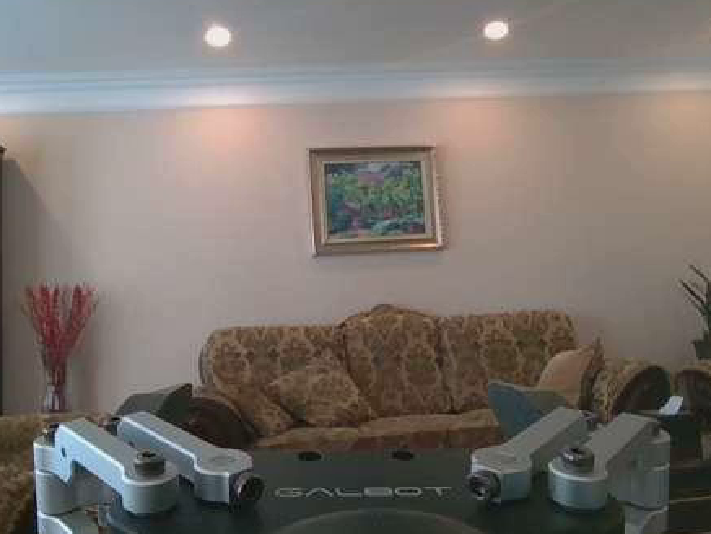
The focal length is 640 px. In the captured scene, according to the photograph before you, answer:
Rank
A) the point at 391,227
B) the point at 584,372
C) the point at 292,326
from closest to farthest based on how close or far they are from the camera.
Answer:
1. the point at 584,372
2. the point at 292,326
3. the point at 391,227

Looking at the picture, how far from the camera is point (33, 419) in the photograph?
2.08 m

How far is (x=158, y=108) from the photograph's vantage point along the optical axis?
373.5cm

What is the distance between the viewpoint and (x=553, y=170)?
4075 millimetres

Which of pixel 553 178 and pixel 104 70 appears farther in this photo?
pixel 553 178

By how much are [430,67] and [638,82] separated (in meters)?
1.38

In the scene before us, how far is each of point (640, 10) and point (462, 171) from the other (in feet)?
4.19

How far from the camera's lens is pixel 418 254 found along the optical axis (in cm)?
387.9

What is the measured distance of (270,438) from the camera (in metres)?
2.65

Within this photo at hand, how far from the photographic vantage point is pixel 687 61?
14.059 ft

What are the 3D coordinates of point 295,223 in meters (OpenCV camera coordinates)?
(-0.359, -0.255, 3.784)

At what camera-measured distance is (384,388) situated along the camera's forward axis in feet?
11.25

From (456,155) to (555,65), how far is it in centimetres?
88.4

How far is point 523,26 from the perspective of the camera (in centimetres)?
359.2

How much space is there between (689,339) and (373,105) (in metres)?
2.41

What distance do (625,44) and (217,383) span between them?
311.2 centimetres

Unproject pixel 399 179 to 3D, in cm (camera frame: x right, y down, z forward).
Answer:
(26.2, -52.7, 390.0)

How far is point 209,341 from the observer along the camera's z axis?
339.0 cm

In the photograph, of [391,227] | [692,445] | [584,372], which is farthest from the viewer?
[391,227]

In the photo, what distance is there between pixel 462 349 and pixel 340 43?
183.0 centimetres

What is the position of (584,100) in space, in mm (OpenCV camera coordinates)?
(1459, -1066, 4165)

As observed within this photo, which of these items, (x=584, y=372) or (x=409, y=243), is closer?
(x=584, y=372)
